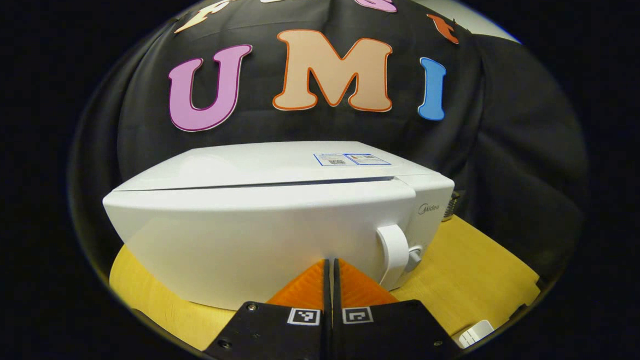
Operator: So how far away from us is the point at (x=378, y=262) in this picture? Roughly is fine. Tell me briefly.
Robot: That's 150 millimeters.
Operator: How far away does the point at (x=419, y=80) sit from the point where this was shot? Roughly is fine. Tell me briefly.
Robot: Close to 435 millimeters.
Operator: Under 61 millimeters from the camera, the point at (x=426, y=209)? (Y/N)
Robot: N
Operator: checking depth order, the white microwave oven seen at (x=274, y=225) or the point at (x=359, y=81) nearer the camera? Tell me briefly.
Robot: The white microwave oven seen at (x=274, y=225) is in front.
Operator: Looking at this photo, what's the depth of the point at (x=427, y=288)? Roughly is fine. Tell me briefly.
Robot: 218 millimeters from the camera.
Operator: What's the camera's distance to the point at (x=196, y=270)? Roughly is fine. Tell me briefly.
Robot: That's 120 millimeters.
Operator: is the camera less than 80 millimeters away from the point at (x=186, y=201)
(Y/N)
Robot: N
